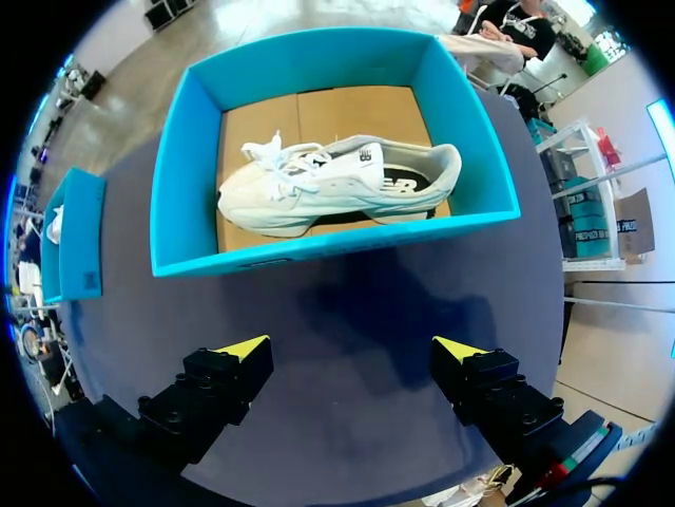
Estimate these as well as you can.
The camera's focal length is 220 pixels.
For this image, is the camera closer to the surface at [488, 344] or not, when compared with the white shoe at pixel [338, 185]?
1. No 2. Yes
1
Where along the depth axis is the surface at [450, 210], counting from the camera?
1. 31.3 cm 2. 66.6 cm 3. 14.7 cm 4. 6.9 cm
1
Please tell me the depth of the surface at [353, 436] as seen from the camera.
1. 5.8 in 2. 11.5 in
2
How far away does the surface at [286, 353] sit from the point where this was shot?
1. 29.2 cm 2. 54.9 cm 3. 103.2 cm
1
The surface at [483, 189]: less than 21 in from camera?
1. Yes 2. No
1
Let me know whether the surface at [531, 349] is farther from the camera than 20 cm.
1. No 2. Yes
2
